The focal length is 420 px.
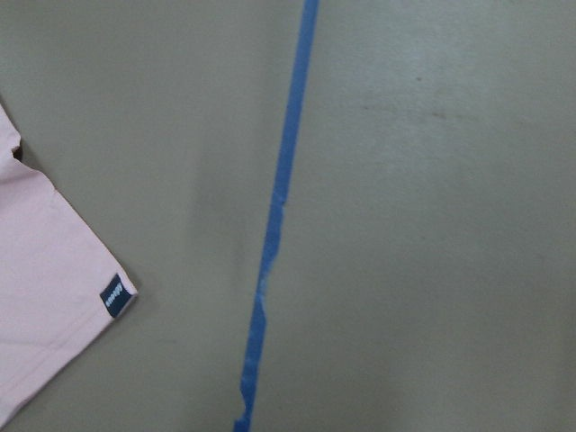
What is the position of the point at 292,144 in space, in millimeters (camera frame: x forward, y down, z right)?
(265, -45, 2)

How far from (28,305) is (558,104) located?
0.35 metres

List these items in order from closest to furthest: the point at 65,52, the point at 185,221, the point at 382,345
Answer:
1. the point at 382,345
2. the point at 185,221
3. the point at 65,52

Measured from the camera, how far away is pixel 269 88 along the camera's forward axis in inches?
10.76

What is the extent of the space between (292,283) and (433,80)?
0.15 meters

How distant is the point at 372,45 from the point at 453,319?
177mm

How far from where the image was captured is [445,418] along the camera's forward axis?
23.0 cm

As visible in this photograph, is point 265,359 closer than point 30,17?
Yes

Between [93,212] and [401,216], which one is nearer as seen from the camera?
[401,216]

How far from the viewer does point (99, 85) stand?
0.941 feet

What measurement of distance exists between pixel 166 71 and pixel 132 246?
4.71 inches

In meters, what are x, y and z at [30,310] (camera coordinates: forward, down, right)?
(0.267, 0.062, -0.167)

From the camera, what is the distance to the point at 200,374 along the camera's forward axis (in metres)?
0.25

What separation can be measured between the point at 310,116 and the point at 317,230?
0.242 ft

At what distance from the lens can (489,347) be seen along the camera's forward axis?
23.2 cm

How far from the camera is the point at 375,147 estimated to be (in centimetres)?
26.0

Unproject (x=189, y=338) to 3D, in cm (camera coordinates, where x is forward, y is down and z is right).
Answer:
(25.3, 7.6, -6.1)

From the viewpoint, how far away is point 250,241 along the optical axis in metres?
0.26

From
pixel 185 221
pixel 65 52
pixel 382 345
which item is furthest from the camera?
pixel 65 52

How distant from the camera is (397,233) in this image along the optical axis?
0.817 ft

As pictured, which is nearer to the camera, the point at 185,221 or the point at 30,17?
the point at 185,221

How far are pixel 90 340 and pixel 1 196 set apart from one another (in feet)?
0.39

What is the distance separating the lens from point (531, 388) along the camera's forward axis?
0.23m
